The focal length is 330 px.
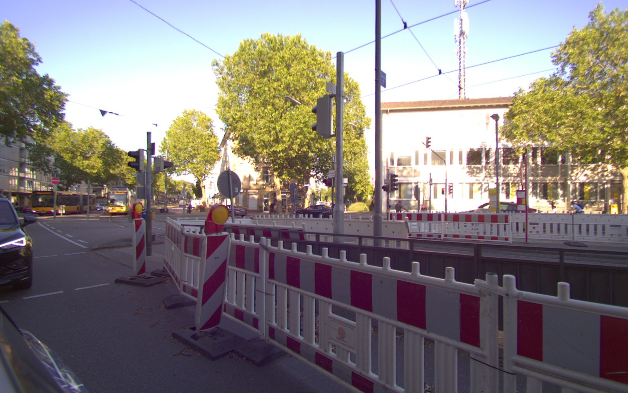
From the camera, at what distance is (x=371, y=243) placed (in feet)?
19.4

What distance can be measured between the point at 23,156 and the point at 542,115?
8361 cm

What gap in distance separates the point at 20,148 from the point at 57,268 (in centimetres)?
7529

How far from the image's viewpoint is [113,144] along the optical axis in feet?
234

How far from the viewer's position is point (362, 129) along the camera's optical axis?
45053 mm

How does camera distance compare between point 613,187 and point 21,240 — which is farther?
point 613,187

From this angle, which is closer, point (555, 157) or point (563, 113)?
point (563, 113)

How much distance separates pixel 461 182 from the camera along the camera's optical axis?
3659 cm

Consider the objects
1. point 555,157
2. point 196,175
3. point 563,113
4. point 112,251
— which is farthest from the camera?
point 196,175

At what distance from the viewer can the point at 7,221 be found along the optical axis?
6.05 m

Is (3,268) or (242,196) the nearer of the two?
(3,268)

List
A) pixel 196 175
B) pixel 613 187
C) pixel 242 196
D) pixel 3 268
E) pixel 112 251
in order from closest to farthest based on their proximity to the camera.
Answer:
pixel 3 268 → pixel 112 251 → pixel 613 187 → pixel 242 196 → pixel 196 175

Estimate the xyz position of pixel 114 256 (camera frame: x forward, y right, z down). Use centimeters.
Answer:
(872, -519, 159)

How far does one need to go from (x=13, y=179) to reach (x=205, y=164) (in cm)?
3570

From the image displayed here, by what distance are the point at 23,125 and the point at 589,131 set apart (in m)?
58.6

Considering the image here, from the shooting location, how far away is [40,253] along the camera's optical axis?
9.30m

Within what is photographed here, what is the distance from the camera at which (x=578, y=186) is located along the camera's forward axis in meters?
34.5

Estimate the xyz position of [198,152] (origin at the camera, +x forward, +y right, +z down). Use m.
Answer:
(65.32, -22.14, -8.37)

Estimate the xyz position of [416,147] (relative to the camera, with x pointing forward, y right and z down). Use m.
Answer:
(37.40, 12.31, -5.34)

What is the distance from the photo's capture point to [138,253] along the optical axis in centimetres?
911

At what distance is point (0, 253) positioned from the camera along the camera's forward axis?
5.14 m

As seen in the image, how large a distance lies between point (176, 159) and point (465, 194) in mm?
48013

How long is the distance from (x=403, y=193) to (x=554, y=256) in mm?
29465
